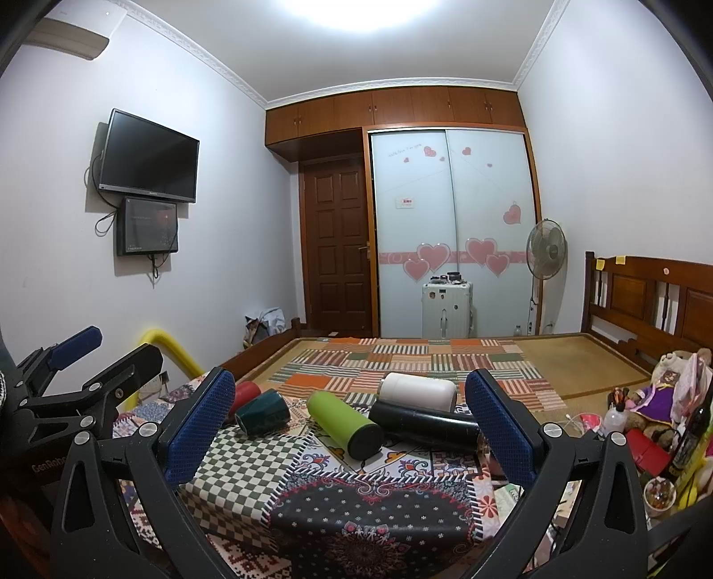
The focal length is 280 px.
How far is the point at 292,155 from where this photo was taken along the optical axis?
9.120 feet

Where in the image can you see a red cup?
(247, 394)

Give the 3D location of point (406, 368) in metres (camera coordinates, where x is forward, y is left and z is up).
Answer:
(1.165, -0.254, -0.318)

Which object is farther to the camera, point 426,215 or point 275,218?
point 275,218

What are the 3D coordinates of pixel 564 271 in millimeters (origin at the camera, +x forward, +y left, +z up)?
(1599, -1626, 186)

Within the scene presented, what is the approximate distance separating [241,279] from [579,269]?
101.02 inches

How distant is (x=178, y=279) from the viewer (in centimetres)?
145.4

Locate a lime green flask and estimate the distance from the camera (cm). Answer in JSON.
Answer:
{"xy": [346, 423], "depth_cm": 38.7}

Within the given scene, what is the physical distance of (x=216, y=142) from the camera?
5.560 ft

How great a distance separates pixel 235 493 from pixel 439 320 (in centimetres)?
185.8

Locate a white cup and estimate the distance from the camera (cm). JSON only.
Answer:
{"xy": [419, 391], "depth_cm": 44.8}

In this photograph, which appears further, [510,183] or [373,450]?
[510,183]

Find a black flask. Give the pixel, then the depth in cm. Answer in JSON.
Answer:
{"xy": [424, 428], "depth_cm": 37.6}

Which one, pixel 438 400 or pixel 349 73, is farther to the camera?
pixel 349 73

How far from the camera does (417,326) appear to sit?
2.358 meters

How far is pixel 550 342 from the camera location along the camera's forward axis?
1.248 metres

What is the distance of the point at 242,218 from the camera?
215.0cm

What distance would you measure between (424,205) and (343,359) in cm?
154.2

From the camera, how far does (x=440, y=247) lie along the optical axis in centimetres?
222.2

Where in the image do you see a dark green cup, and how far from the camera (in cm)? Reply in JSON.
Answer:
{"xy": [264, 417], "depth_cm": 43.6}

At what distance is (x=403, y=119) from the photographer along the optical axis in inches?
81.71

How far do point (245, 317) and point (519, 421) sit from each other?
2326mm
